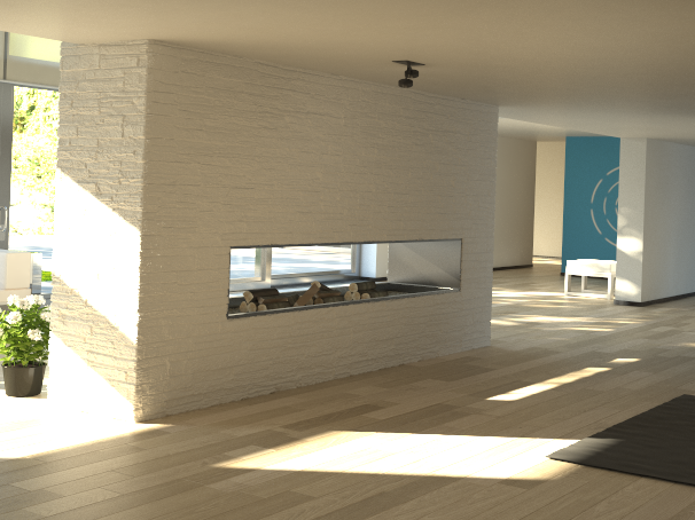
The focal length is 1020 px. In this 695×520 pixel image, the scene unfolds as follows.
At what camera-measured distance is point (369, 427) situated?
5.32 metres

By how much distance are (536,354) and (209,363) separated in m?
3.12

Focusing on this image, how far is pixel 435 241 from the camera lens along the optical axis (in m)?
7.52

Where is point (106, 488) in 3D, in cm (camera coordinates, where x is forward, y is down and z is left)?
(418, 90, 95)

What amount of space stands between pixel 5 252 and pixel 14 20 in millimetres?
3566

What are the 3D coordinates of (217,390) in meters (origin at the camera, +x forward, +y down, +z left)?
(5.76, 0.72, 0.72)

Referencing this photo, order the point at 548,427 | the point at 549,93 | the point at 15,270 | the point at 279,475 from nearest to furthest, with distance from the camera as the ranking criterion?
the point at 279,475, the point at 548,427, the point at 549,93, the point at 15,270

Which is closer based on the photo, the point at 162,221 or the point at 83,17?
the point at 83,17

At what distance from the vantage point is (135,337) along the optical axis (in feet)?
17.3

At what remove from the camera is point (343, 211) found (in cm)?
658

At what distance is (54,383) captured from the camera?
567 centimetres

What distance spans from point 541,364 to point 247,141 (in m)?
2.93

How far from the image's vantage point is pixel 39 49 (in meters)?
9.39

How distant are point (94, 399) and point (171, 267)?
0.80 meters

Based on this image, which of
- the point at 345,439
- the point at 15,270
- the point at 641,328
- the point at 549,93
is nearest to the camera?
the point at 345,439

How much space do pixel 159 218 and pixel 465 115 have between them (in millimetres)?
3174

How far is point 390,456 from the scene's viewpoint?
15.6ft

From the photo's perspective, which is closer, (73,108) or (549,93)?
(73,108)

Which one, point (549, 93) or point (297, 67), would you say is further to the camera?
point (549, 93)

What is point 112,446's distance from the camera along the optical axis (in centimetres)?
484

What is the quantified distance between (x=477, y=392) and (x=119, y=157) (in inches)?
102

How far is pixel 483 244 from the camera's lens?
8.08 meters

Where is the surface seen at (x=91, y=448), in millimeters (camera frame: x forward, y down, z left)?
(4791, 854, 1163)
